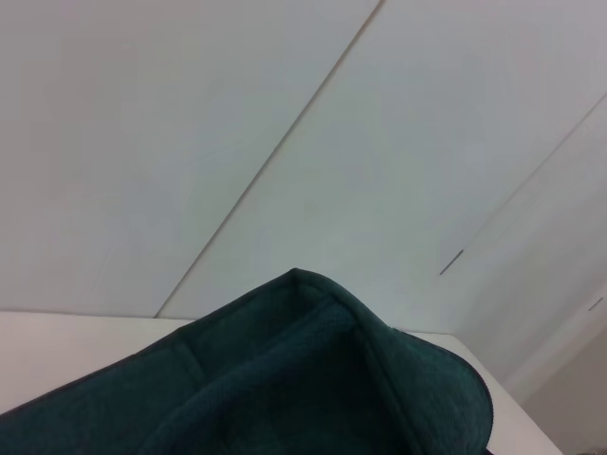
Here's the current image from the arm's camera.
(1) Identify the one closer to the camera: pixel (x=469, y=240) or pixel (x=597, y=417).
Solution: Going with pixel (x=469, y=240).
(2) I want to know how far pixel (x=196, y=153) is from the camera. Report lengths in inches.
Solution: 14.9 inches.
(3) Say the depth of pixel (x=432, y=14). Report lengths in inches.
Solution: Pixel (x=432, y=14) sits about 16.0 inches away.
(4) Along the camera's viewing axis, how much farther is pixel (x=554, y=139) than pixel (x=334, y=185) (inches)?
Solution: Something like 6.3 inches.
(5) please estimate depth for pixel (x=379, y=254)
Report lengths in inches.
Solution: 23.8 inches from the camera.
